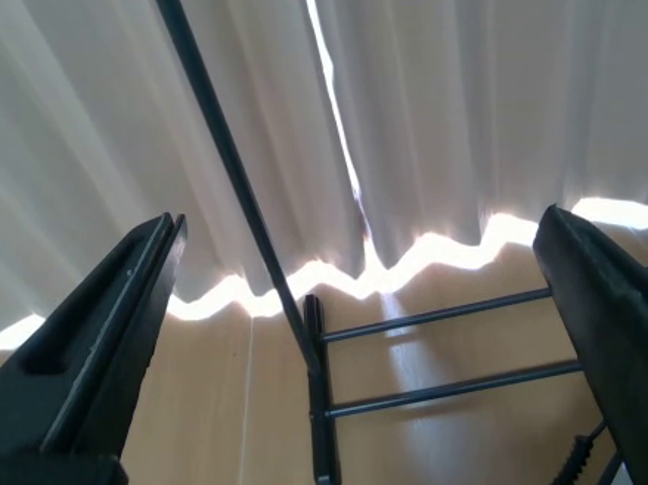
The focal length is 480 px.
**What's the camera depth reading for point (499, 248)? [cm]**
108.1

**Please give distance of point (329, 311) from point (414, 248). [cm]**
23.6

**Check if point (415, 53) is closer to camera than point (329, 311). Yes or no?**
Yes

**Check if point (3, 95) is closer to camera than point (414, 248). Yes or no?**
Yes

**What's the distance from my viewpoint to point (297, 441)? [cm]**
87.6

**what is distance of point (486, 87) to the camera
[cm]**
85.8

